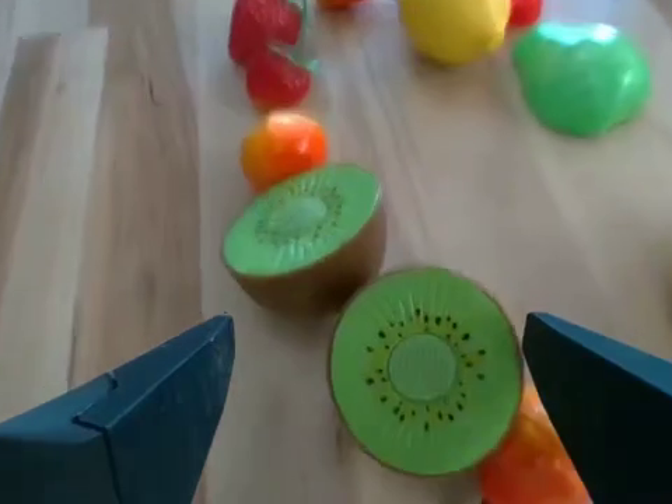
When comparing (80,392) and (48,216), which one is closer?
(80,392)

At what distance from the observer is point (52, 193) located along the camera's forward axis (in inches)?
7.11

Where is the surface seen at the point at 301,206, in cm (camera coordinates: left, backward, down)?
(1.0, -13.8, -1.4)

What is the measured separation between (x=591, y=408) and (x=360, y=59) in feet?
0.580

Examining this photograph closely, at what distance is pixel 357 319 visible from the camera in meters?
0.114

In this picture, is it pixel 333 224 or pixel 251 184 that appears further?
pixel 251 184

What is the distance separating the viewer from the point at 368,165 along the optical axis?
0.592ft

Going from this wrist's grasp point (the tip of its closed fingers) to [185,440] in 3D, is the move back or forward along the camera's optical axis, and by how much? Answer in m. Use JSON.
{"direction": "back", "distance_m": 0.029}

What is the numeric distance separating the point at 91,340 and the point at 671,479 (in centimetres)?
15.7

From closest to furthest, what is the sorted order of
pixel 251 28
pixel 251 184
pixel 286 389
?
pixel 286 389
pixel 251 184
pixel 251 28

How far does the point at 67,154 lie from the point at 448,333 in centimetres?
17.1

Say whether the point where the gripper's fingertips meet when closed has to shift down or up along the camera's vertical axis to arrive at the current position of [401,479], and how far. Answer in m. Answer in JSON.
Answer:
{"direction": "down", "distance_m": 0.046}

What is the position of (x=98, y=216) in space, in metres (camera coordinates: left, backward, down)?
(0.091, -0.175, -0.014)

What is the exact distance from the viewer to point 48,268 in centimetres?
16.5

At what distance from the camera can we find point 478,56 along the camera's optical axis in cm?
18.7

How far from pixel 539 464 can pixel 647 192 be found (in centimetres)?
11.9

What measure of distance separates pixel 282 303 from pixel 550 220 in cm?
10.4

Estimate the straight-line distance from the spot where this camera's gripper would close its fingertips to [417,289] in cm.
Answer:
1.3

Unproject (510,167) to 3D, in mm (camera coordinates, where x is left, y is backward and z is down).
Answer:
(-69, -177, -33)

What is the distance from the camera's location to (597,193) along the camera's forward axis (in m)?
0.170

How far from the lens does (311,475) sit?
0.129m

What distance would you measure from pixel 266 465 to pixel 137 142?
13.9 centimetres

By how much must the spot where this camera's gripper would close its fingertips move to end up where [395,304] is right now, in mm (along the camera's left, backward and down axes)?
(-2, -5, -5)

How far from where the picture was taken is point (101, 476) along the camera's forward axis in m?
0.057

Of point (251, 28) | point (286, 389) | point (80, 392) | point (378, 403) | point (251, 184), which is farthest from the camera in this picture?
point (251, 28)

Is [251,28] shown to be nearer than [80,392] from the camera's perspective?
No

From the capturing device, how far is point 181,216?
0.567 feet
